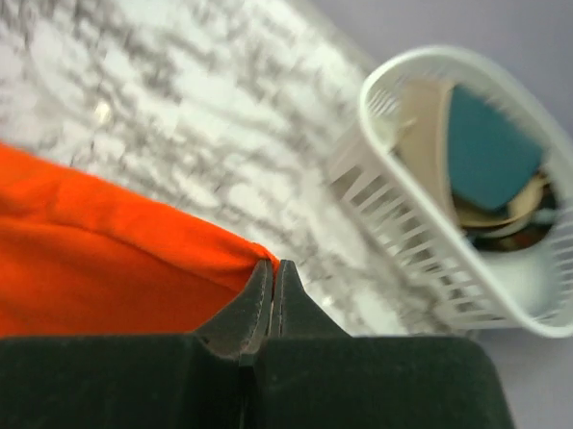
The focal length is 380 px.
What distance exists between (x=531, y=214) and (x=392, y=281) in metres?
0.229

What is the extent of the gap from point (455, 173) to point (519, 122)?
7.28 inches

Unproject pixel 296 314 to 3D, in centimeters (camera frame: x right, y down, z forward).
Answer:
(0.2, 2.4, 9.1)

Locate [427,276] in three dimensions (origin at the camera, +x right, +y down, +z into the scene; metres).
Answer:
(0.195, 0.086, 0.518)

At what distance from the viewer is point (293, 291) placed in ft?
0.355

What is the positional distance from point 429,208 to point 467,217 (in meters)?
0.140

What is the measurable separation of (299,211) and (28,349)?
0.521 meters

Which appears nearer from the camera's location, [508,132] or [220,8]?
[508,132]

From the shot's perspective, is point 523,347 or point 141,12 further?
point 141,12

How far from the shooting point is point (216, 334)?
7.9 cm

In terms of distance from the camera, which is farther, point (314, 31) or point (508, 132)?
point (314, 31)

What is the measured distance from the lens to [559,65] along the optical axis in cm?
56.3

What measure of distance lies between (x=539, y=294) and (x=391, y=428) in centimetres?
59.5

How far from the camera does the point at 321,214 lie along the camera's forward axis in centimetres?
56.4

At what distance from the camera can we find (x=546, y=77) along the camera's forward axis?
582mm

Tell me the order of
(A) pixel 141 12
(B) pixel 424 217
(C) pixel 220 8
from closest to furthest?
(B) pixel 424 217, (A) pixel 141 12, (C) pixel 220 8

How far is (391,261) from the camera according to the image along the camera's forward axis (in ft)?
1.886

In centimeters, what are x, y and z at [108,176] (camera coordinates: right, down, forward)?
(-22.4, -4.8, 47.8)

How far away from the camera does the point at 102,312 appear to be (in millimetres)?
177

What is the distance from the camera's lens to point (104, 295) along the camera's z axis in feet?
0.563

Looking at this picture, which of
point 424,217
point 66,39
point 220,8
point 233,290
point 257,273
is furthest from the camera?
point 220,8

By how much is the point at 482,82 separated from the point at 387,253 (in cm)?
31.5

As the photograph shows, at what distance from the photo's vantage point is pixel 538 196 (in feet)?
1.848
